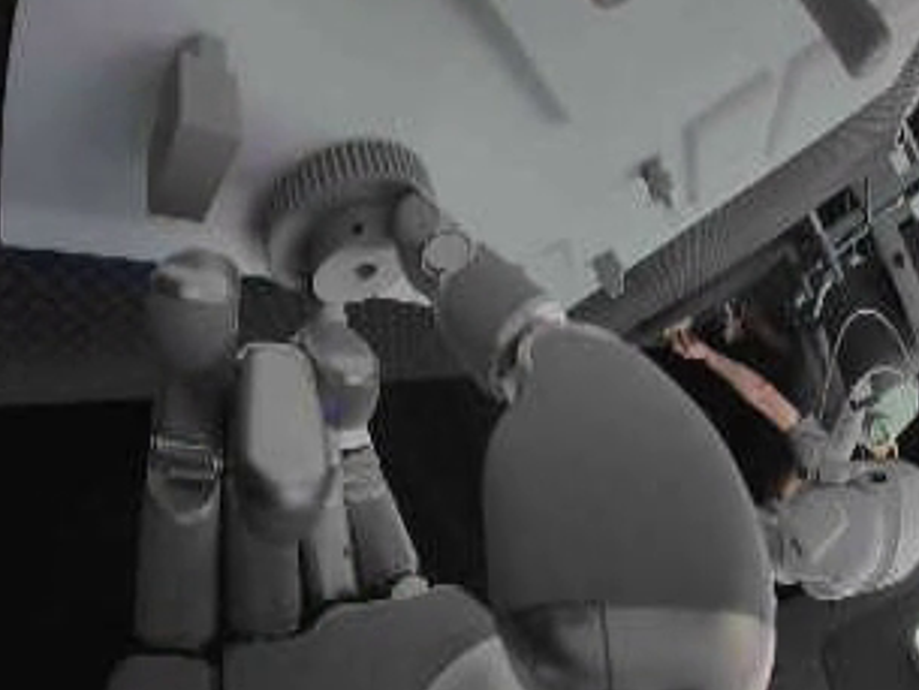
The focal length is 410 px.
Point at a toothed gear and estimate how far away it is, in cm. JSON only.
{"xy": [320, 185], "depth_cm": 10.7}
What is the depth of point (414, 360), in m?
0.344
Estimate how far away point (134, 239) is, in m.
0.105
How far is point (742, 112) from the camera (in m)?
0.151
